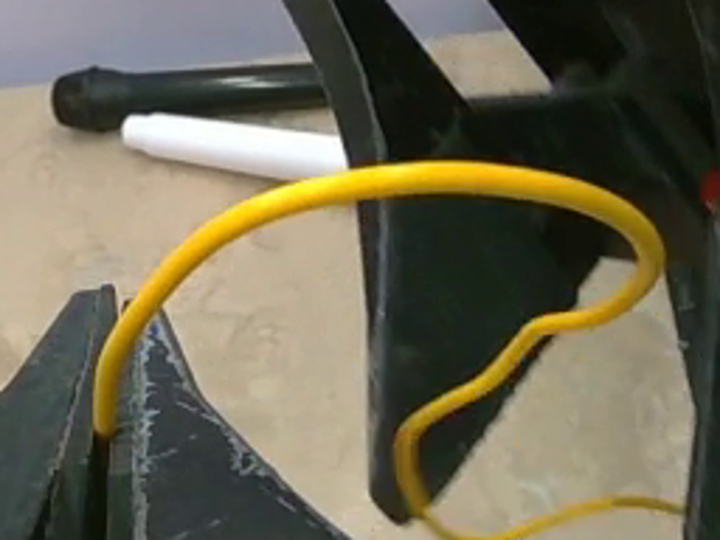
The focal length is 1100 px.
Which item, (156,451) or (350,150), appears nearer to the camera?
(156,451)

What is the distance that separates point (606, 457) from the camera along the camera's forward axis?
0.583 meters

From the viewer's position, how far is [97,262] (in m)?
0.722

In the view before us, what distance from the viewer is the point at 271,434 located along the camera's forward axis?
0.615 m

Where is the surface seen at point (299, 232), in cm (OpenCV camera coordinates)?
(-4.0, -2.5, 71.3)

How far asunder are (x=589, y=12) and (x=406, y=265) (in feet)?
0.209

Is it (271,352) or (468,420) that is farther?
(271,352)

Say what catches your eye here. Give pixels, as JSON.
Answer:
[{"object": "yellow cable", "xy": [386, 184]}]

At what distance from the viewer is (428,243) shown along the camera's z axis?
0.239 m

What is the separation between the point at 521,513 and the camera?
56.8 centimetres

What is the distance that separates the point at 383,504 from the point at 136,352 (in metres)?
0.135

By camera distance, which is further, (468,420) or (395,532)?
(395,532)

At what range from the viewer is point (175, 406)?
10.3 centimetres

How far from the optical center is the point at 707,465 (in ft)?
0.551

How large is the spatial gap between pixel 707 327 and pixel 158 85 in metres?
0.658

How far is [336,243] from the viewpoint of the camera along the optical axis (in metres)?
0.703

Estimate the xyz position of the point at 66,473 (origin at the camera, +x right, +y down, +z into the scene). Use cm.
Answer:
(-2.3, 1.6, 8.7)

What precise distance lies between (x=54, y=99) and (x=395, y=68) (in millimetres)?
610
